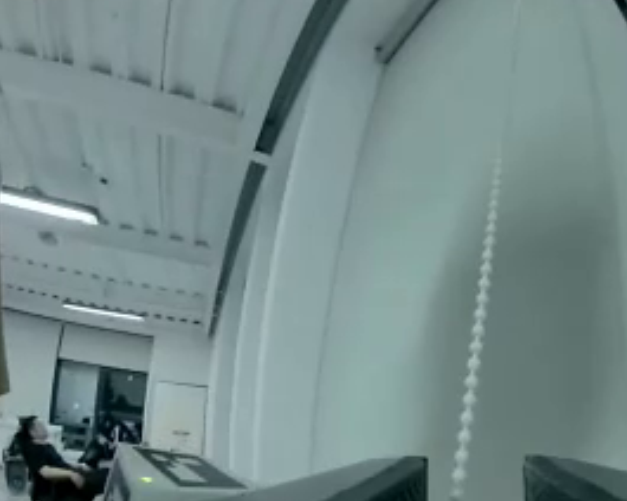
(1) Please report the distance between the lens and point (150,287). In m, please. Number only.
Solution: 5.257
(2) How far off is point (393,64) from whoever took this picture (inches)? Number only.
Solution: 43.7
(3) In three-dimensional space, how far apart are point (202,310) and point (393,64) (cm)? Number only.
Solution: 549.7
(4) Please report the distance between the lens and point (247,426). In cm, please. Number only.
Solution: 149.9
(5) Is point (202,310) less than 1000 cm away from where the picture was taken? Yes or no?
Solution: Yes.
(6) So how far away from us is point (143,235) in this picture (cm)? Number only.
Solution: 368.7
